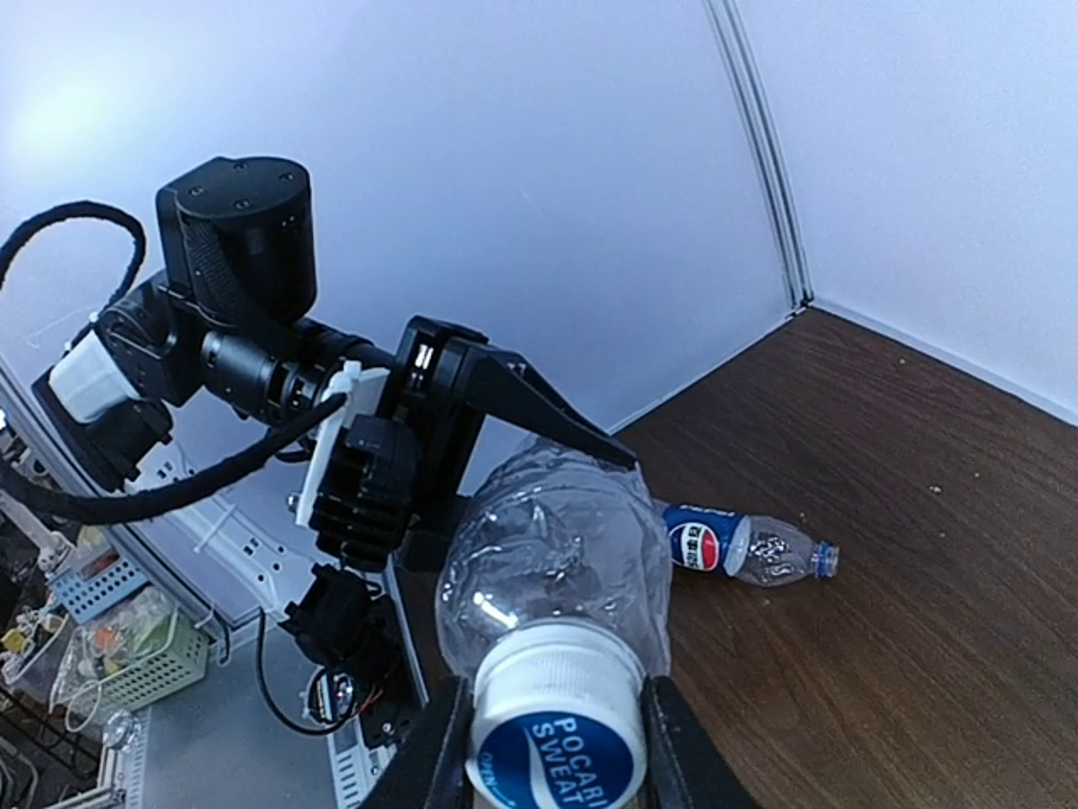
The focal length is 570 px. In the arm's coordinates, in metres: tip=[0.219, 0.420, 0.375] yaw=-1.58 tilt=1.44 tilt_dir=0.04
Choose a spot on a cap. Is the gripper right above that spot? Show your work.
Cap: pixel (560, 742)
Where the gripper would land: (556, 707)
Gap right in the picture ≈ 0.004 m
Gap up in the picture ≈ -0.012 m
Picture right, in the arm's axes = (cos(yaw), sin(yaw)) = (cos(-1.58), sin(-1.58)) = (-0.009, -1.000)
Picture up, in the arm's axes = (-sin(yaw), cos(yaw)) = (1.000, -0.009)
Move = gap right × picture right + gap up × picture up = 0.004 × (-0.009, -1.000) + (-0.012) × (1.000, -0.009) = (-0.012, -0.004) m
Goal = tip + move = (0.219, 0.420) + (-0.012, -0.004) = (0.207, 0.416) m
Length of the move = √((-0.012)² + (-0.004)²) = 0.013 m
Lined up (within 0.02 m)? 0.013 < 0.02, so yes
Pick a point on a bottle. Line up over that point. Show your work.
Bottle: pixel (765, 551)
Where the gripper would land: (556, 707)
Gap right in the picture ≈ 0.074 m
Gap up in the picture ≈ 0.273 m
Picture right, in the arm's axes = (cos(yaw), sin(yaw)) = (cos(-1.58), sin(-1.58)) = (-0.009, -1.000)
Picture up, in the arm's axes = (-sin(yaw), cos(yaw)) = (1.000, -0.009)
Move = gap right × picture right + gap up × picture up = 0.074 × (-0.009, -1.000) + 0.273 × (1.000, -0.009) = (0.272, -0.076) m
Goal = tip + move = (0.219, 0.420) + (0.272, -0.076) = (0.491, 0.344) m
Length of the move = √(0.272² + (-0.076)²) = 0.282 m
Lined up before moving (within 0.02 m)? 0.282 ≥ 0.02, so no
